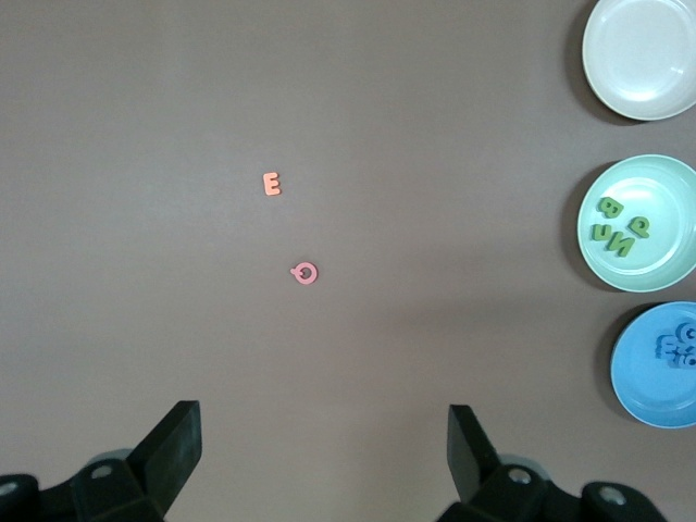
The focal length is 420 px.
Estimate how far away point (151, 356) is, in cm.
64.7
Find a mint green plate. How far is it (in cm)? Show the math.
Position in the image: (636, 220)
Edges: (636, 157), (636, 291)
Size in pixels = 291 - 157 = 134 px
Physical size ≈ 19.6 cm
Depth = focal length × physical size / size in pixels = 420 × 19.6 / 134 = 61.4 cm
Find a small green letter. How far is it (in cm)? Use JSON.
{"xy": [610, 207], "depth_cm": 61.6}
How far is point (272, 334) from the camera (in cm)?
64.5
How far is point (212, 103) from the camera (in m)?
0.605
